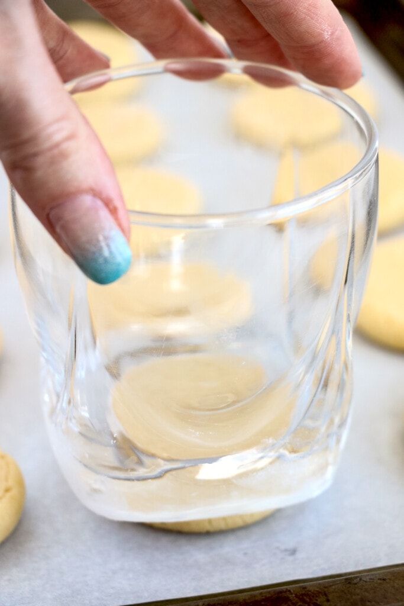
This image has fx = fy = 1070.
Operator: Give me the width of the clear glass tumbler, please.
Robot: 0.086 meters
Operator: What distance separates the sugar cookie at (x=199, y=406) from the camera?
Robot: 0.273 meters
Operator: Next: overall length of the sugar cookie at (x=199, y=406).
Robot: 0.046 meters
Operator: How long is the glass bottom please?
Robot: 0.066 meters
Operator: Camera distance of the glass bottom?
Robot: 0.267 meters
